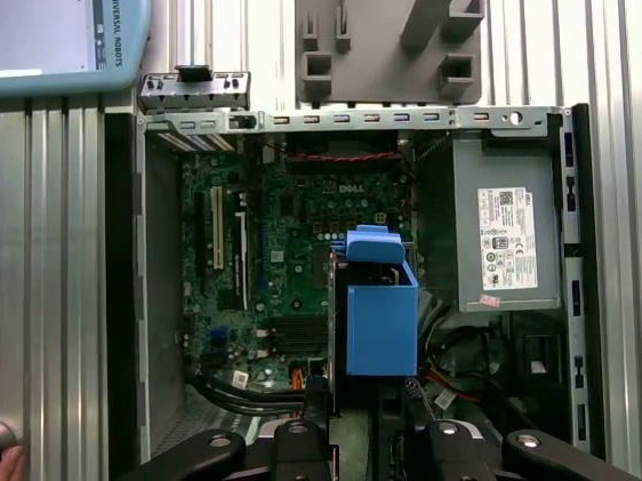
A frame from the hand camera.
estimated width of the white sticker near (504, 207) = 4.1 cm
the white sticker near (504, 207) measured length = 7.6 cm
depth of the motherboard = 48.0 cm
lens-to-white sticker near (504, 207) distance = 34.6 cm
